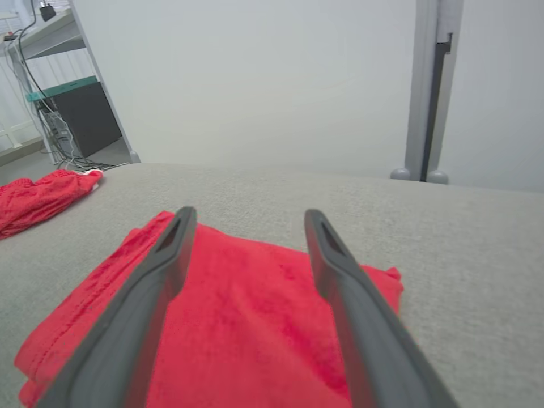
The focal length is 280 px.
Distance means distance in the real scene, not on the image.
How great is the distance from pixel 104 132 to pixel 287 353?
2357 mm

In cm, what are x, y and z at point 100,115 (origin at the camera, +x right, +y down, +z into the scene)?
(-129.3, -66.5, 197.1)

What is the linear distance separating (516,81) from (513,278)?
420 millimetres

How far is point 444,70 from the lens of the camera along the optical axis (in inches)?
19.35

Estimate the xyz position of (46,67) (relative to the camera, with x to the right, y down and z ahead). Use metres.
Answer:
(-2.028, -1.228, 2.277)

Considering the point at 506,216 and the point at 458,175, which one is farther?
the point at 458,175

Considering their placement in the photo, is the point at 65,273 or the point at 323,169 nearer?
the point at 65,273

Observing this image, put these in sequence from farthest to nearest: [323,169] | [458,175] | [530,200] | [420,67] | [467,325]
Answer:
[323,169] > [458,175] > [420,67] > [530,200] > [467,325]

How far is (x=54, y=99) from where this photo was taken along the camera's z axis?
1669 mm

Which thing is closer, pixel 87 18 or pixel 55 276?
pixel 55 276

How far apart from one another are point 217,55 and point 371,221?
600 millimetres

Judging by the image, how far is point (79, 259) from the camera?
0.295m

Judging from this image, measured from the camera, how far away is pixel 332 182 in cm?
37.3

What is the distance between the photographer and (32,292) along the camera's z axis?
264 mm

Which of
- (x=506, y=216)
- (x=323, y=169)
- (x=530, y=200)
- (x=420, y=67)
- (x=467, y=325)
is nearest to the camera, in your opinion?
(x=467, y=325)

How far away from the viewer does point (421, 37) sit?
1.581 feet

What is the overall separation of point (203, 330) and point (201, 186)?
28.0 centimetres

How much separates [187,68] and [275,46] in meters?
0.276

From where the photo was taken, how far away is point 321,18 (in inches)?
20.94

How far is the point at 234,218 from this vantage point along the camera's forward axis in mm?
318

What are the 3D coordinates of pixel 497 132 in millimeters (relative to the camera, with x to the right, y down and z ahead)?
(400, -127, 503)

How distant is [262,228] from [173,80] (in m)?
0.685

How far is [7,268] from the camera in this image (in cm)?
30.4
